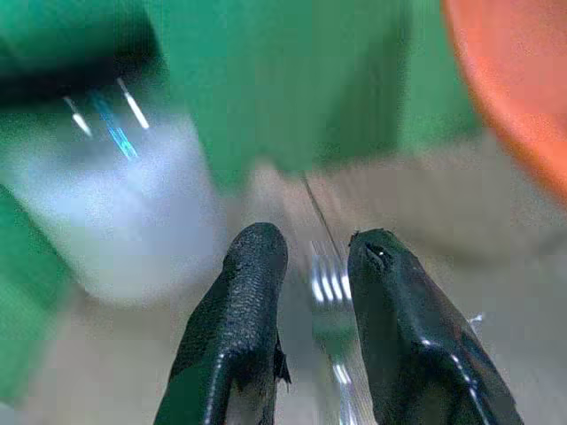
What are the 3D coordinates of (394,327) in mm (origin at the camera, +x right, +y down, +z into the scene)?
(20, 21, 65)

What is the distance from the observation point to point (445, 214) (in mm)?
266

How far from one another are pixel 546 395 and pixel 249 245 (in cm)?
18.0

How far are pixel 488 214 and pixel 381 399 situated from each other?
23.4cm

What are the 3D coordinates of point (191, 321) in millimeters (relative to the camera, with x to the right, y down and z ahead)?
(-17, 20, 65)

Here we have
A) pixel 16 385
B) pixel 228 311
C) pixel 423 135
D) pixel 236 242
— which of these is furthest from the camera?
pixel 423 135

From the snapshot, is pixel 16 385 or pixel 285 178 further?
pixel 285 178

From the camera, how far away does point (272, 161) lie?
320 mm

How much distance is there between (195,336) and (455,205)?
0.838 feet

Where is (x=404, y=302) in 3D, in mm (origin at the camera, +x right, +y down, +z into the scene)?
(21, 16, 65)

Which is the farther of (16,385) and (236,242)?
(16,385)

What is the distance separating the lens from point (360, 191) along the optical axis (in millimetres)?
296

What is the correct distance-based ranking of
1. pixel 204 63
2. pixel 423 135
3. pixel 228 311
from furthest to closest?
1. pixel 423 135
2. pixel 204 63
3. pixel 228 311

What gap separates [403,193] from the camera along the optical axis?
28.8cm

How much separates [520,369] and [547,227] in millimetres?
113

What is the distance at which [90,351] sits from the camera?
8.79 inches

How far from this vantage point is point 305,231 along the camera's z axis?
0.27 metres

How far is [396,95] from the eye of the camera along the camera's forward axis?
30.8cm

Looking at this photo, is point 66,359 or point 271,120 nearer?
point 66,359

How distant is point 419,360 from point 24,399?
24.0 centimetres

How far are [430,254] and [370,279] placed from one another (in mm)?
179

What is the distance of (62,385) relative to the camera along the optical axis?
210 mm

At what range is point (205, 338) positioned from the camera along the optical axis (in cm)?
6.1
